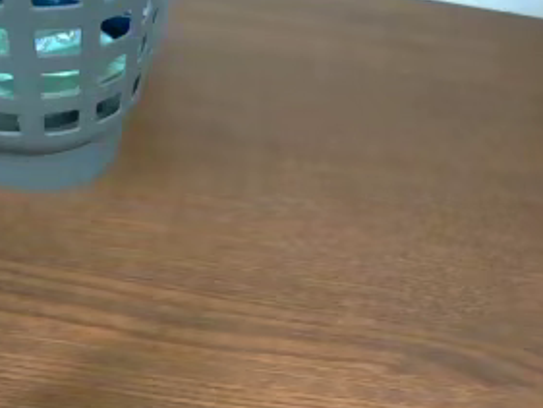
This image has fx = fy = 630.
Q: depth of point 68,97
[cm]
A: Roughly 28.8 cm.
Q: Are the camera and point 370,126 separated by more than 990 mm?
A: No.
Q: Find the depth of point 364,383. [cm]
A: Roughly 27.9 cm.
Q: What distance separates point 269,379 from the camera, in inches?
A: Roughly 10.7 in.
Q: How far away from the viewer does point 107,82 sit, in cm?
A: Roughly 30.0 cm.
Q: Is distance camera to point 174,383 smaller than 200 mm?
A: No.
